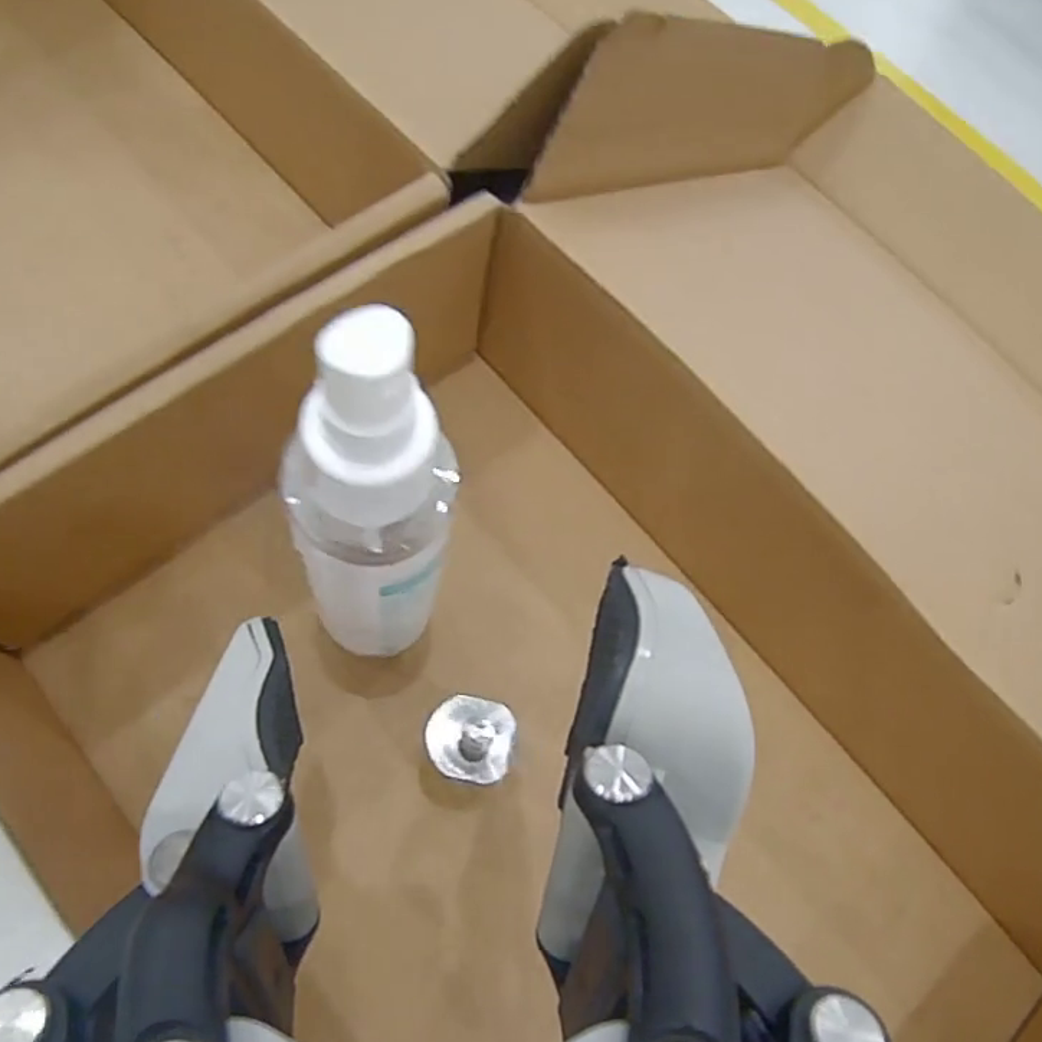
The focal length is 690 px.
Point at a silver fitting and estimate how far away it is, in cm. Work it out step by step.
Location: (471, 737)
Opposite edges: (423, 730), (512, 749)
Apparent span = √((512 - 423)² + (749 - 730)²) = 91 px
Real span ≈ 2.5 cm
Depth = focal length · real span / apparent span = 690 · 2.5 / 91 = 19.0 cm
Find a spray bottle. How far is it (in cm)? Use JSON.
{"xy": [372, 510], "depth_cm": 14.0}
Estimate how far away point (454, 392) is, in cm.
26.8
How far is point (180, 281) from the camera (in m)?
0.274
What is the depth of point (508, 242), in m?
0.224
